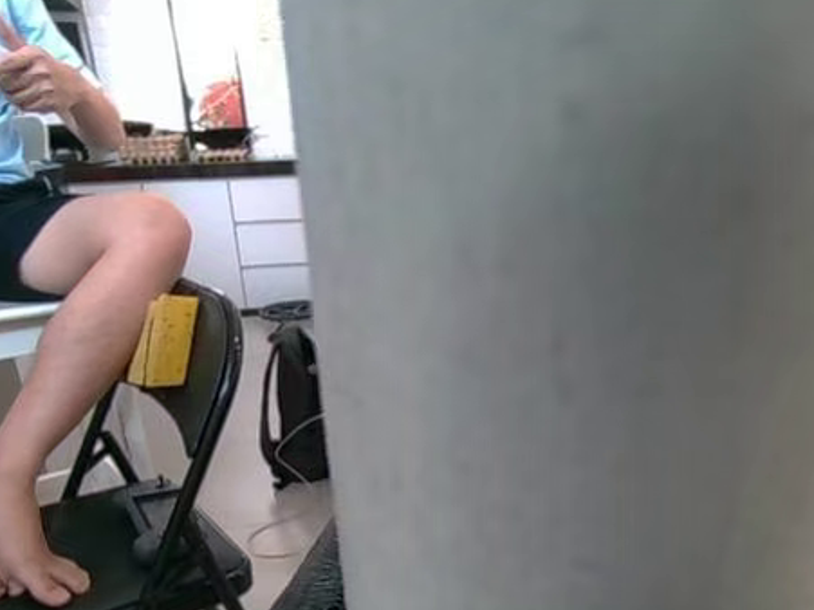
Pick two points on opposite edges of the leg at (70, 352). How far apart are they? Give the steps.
Real span ≈ 48.1 cm
Edges: (5, 571), (117, 195)
Span in pixels = √((117 - 5)² + (571 - 195)²) = 392 px
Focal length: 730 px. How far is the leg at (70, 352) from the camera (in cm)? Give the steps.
Distance = focal length · real span / span in pixels = 730 · 48.1 / 392 = 89.6 cm
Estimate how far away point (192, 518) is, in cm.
85.7
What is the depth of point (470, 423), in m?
0.056
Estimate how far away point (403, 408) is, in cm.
5.8
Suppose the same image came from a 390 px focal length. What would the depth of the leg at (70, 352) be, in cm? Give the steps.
Distance = focal length · real span / span in pixels = 390 · 48.1 / 392 = 47.9 cm
